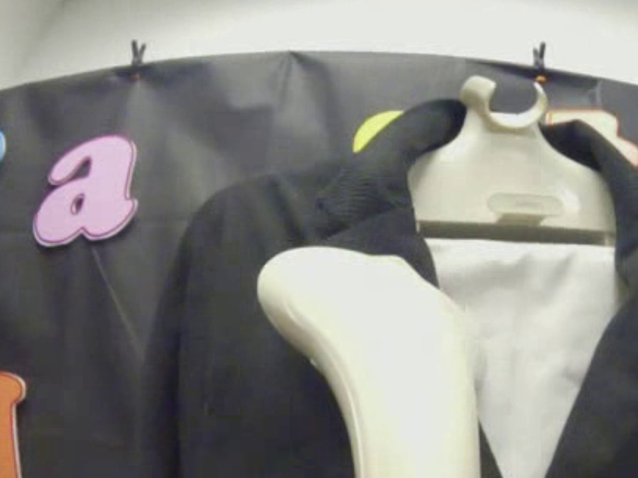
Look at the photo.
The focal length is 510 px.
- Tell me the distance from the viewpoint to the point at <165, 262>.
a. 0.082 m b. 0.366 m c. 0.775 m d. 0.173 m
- c. 0.775 m
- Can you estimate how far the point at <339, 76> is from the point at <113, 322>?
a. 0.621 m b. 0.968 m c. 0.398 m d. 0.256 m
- a. 0.621 m
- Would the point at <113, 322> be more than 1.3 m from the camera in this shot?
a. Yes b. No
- b. No
